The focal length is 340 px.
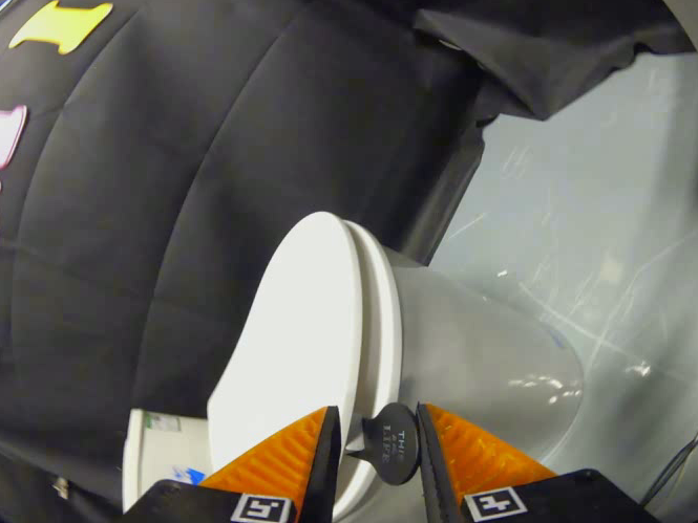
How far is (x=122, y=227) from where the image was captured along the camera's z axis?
564 millimetres

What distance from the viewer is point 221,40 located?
486 millimetres

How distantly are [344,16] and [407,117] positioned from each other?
11.93 inches

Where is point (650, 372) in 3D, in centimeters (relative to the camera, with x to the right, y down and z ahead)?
(37.9, 16.2, 28.7)

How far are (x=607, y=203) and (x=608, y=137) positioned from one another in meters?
0.152

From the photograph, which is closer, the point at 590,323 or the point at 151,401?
the point at 590,323

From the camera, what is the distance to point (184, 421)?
0.480m

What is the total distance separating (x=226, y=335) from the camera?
732 mm

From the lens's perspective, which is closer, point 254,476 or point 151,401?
point 254,476

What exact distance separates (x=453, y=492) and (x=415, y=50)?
0.825 m

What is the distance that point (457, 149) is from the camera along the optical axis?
0.757 m

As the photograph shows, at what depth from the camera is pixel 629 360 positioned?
12.91 inches

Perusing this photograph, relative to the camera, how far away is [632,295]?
35.6 centimetres

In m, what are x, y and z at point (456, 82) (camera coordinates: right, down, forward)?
(0.243, -0.488, 0.679)

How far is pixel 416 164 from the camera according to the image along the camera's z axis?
2.401 ft

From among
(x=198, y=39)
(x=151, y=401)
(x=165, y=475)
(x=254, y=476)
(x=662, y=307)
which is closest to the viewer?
(x=254, y=476)

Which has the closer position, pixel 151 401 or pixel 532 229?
pixel 532 229

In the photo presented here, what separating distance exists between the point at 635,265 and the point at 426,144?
527 mm

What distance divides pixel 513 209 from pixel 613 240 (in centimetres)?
23.8

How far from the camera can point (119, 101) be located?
46.7 cm

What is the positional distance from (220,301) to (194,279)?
8.0cm

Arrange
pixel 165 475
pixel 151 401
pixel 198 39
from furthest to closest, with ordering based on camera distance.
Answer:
pixel 151 401 > pixel 198 39 > pixel 165 475

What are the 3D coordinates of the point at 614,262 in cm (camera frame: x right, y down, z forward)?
(39.0, -0.1, 39.8)
